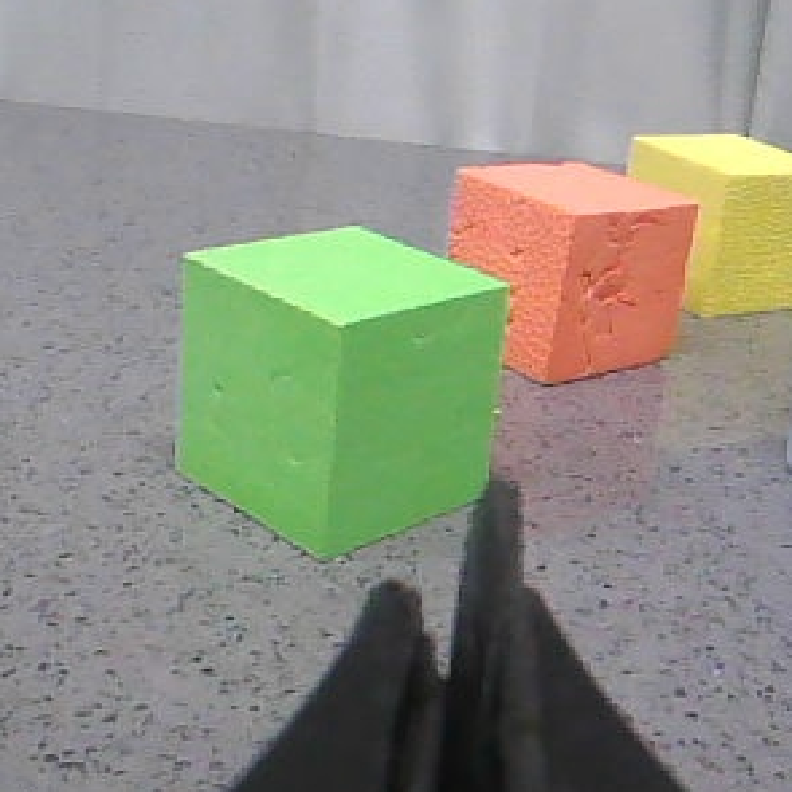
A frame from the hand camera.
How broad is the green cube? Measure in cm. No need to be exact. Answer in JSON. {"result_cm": 8}
